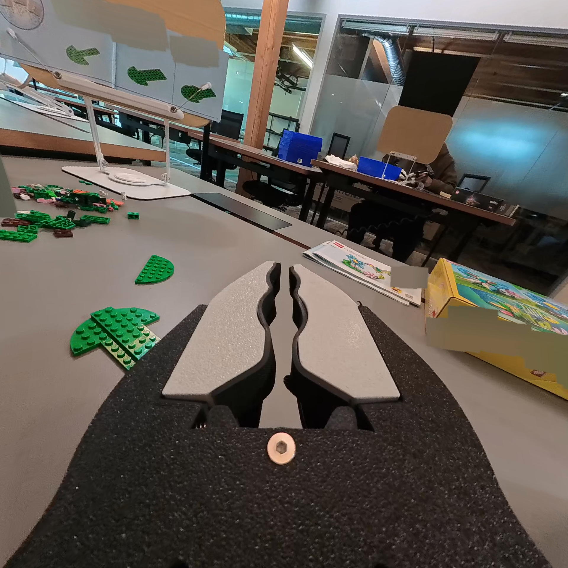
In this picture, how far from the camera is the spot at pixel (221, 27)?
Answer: 46.6 cm.
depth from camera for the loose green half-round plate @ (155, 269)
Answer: 27.9 cm.
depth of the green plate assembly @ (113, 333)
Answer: 18.9 cm.
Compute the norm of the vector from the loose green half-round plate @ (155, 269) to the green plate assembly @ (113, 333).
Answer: 10.7 cm.
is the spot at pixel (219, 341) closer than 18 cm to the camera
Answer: Yes.
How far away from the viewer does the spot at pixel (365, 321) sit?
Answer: 8.8 cm.
